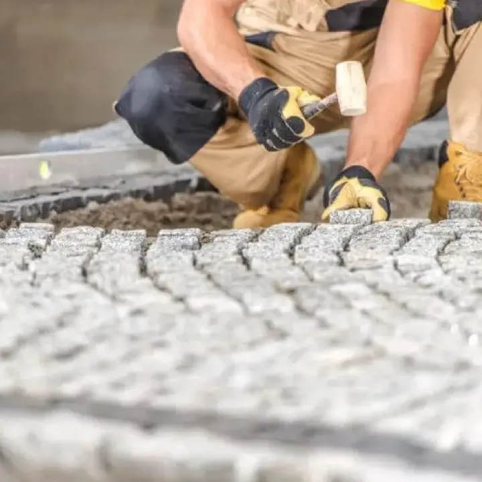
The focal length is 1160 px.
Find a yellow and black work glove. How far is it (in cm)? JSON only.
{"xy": [276, 113], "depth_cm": 218.0}
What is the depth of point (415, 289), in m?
1.577
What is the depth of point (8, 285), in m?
1.604
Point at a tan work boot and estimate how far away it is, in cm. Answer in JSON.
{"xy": [288, 191], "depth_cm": 287.5}
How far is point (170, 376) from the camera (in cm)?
137.5
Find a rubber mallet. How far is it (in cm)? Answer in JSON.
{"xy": [343, 92], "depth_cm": 209.4}
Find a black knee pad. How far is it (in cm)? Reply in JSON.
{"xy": [173, 106], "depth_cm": 254.9}
